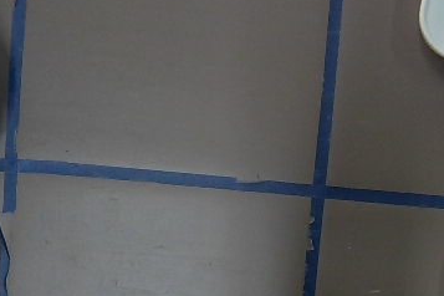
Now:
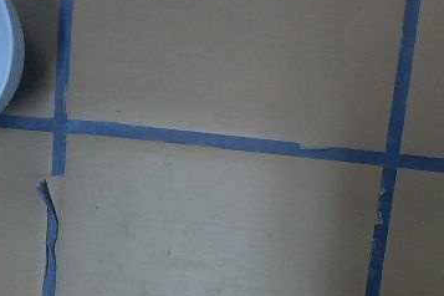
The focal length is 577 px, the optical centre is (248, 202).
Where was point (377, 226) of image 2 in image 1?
[309, 252]
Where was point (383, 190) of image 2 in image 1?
[313, 219]
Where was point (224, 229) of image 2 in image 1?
[168, 259]
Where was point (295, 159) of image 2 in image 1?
[232, 193]
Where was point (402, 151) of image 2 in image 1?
[328, 183]
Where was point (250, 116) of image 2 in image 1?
[190, 154]
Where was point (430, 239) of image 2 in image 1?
[356, 262]
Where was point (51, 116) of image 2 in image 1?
[2, 156]
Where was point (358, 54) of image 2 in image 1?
[286, 97]
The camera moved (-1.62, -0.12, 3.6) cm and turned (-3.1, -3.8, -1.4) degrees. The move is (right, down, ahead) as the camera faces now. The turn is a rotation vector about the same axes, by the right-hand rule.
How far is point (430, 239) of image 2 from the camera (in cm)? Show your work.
Same point in image 1: (356, 262)
Lens distortion: small
Corrected for the turn = (356, 262) rotated by (3.1, 3.8, 1.4) degrees = (394, 234)
Disparity in x = 394 - 430 = -36 px
Pixels from centre = 394 - 248 = 146 px
Depth = (focal length * move right - pixels from centre * move ahead) / disparity = (577 * (-1.62) - 146 * 3.6) / (-36) = (-934.74 - 525.6) / (-36) = -1460.34 / (-36) = 40.6 cm
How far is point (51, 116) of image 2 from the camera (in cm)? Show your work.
Same point in image 1: (2, 156)
Lens distortion: small
Corrected for the turn = (2, 156) rotated by (3.1, 3.8, 1.4) degrees = (46, 121)
Disparity in x = 46 - 51 = -5 px, too small to triangulate
Estimated depth ≈ 42.4 cm
